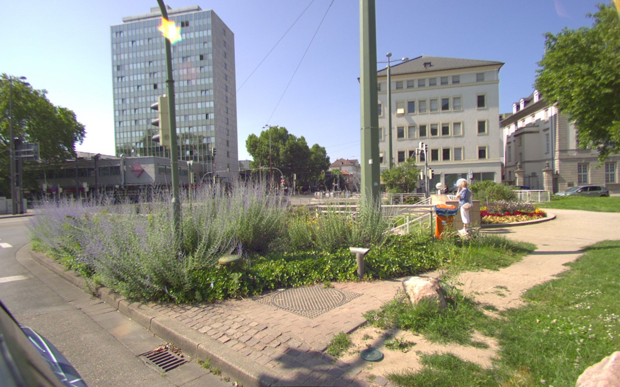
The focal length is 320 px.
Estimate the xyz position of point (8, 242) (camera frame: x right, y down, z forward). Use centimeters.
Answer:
(-1103, 181, 1197)

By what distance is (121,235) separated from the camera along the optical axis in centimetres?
502

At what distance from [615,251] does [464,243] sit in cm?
252

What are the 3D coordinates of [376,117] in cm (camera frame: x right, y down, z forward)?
(150, -154, 682)

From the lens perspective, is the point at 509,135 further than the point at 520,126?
Yes

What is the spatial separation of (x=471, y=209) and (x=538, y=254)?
133 inches

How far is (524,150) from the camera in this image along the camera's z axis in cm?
5086

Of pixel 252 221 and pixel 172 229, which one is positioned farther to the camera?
pixel 252 221

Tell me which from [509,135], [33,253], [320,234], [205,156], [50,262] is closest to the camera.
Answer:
[320,234]

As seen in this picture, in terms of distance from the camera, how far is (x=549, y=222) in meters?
12.1

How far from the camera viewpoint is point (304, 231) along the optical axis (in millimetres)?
5909

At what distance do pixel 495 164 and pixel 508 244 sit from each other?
46.4m

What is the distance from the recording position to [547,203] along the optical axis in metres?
22.1

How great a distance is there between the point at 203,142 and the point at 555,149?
6801 cm

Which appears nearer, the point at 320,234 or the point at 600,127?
the point at 320,234

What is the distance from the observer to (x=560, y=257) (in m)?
6.17

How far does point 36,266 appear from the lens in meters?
7.48

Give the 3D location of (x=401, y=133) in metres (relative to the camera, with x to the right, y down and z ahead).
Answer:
(16.15, -9.63, 54.23)

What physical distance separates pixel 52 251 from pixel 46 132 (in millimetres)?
59169

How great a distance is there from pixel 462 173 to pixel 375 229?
46866 millimetres

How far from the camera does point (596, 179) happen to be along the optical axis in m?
43.8

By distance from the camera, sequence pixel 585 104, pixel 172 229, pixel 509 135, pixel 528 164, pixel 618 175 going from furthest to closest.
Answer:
pixel 509 135 → pixel 528 164 → pixel 618 175 → pixel 585 104 → pixel 172 229

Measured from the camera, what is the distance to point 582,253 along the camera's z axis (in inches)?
250
